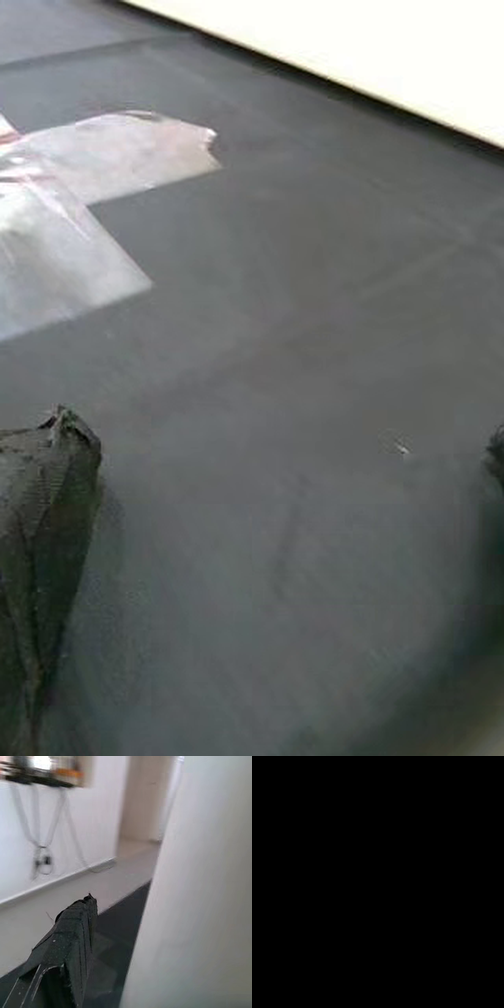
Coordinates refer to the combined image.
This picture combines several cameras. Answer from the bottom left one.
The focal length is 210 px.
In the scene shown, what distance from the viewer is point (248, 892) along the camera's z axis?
0.046 m

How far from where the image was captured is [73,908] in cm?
8.9

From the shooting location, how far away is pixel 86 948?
0.081 metres

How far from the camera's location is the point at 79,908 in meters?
0.088

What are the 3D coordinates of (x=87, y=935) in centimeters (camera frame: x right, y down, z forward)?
(-1.5, 2.1, 8.4)

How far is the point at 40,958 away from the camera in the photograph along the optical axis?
64mm

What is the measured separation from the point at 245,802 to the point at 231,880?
0.017 metres

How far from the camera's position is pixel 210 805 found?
4.7 centimetres

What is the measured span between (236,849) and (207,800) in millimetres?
13

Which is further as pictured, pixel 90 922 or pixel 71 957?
pixel 90 922

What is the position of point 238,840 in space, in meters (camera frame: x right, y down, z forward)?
(0.024, -0.009, 0.045)

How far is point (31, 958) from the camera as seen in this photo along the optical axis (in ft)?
0.216

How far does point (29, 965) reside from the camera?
63 mm

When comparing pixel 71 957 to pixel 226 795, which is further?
pixel 71 957

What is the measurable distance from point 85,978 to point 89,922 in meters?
0.022
